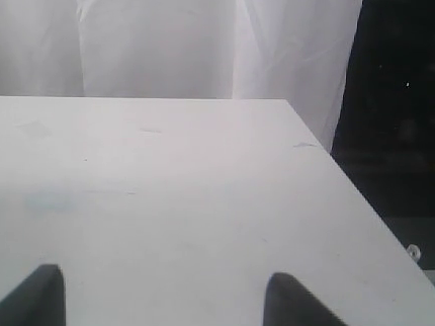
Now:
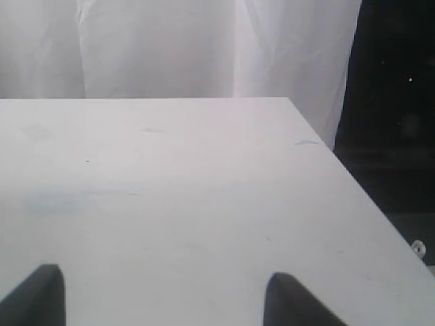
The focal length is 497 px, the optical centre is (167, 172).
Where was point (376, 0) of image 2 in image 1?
[376, 4]
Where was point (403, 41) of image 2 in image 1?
[401, 45]
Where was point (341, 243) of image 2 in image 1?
[337, 246]
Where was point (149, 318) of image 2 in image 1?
[145, 318]
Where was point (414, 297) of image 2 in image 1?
[409, 301]
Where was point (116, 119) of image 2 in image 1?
[115, 119]
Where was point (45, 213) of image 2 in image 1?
[42, 211]
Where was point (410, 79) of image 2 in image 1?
[407, 84]
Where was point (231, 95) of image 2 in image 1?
[229, 96]
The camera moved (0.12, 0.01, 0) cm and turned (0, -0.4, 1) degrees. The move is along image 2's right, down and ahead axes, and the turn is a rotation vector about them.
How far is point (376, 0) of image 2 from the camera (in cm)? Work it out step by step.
In image 1: (376, 4)
Lens distortion: small
Corrected for the turn = (376, 4) rotated by (0, 0.4, -1) degrees = (377, 0)
Parallax in x = 377 − 376 = 1 px, too small to triangulate
Depth by eye ≈ 121.0 cm
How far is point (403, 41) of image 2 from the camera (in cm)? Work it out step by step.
In image 1: (401, 45)
Lens distortion: small
Corrected for the turn = (401, 45) rotated by (0, 0.4, -1) degrees = (403, 40)
Parallax in y = 40 − 41 = -1 px, too small to triangulate
Depth by eye ≈ 129.9 cm
